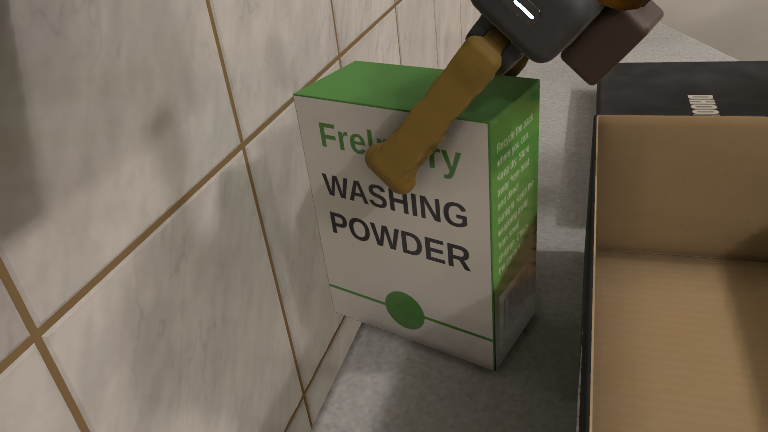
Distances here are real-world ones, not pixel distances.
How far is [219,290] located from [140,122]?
5.26 inches

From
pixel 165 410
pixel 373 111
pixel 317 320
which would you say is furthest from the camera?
pixel 317 320

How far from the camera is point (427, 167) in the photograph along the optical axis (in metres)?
0.34

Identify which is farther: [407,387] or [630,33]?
[407,387]

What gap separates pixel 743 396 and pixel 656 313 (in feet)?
0.26

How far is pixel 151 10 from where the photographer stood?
341 millimetres

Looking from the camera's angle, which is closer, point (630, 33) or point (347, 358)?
point (630, 33)

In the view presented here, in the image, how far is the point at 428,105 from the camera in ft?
0.98

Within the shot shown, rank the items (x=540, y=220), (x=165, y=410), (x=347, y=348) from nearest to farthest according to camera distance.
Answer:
(x=165, y=410)
(x=540, y=220)
(x=347, y=348)

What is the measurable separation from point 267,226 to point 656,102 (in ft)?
1.38

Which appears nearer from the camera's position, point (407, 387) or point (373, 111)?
point (373, 111)

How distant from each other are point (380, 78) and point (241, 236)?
154 mm

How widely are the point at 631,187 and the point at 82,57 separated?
1.189 feet

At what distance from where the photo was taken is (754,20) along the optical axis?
1.24m

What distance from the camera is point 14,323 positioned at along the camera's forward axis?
269 millimetres

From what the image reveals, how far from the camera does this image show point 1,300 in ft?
0.86

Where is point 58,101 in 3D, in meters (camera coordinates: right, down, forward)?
(-0.148, -0.052, 0.285)

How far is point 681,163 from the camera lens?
434 millimetres

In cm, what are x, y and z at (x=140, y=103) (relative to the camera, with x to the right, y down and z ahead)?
(-13.1, -6.1, 33.7)

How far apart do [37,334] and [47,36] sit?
5.24 inches

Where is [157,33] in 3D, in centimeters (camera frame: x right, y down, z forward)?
(-12.6, -10.1, 34.7)

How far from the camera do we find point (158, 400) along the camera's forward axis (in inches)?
14.44

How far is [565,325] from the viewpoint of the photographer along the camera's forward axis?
425 millimetres
